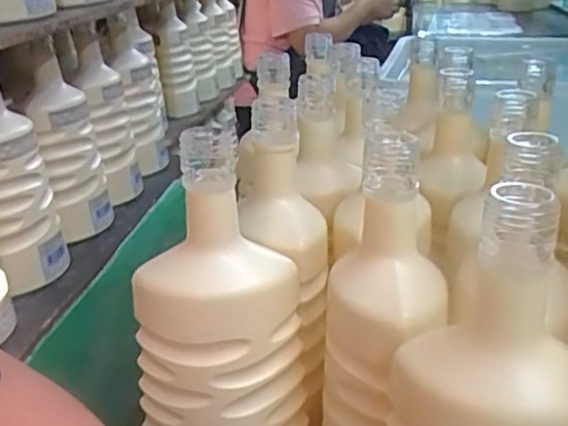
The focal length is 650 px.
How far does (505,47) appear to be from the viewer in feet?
3.709

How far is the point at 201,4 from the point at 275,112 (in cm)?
87.2

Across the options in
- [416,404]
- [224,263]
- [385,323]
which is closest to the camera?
[416,404]

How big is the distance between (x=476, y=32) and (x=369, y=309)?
3.454 feet

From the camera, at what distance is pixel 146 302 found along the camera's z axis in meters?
0.386

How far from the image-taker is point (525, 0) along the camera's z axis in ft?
4.254

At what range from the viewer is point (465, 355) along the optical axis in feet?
0.954

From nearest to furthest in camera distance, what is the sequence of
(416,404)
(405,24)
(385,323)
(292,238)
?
(416,404) < (385,323) < (292,238) < (405,24)

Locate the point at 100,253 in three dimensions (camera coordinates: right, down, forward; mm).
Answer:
(-215, 48, 774)

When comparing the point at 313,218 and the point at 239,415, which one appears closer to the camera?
the point at 239,415

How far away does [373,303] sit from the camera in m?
0.349

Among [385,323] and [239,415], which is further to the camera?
[239,415]

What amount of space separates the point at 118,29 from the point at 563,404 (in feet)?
2.550

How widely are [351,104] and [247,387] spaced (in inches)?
11.05

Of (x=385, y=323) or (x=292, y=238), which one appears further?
(x=292, y=238)

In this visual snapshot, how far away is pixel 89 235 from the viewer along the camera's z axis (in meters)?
0.795

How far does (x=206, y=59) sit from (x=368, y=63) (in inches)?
28.42

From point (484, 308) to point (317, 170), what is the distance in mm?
247

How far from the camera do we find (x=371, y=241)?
0.370 m

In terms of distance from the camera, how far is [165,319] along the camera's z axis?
38.2cm

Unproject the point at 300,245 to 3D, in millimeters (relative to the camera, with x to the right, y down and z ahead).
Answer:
(11, 21, 429)

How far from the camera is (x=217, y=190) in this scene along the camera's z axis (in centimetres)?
37.7

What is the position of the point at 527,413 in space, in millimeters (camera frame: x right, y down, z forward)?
(100, 82, 266)
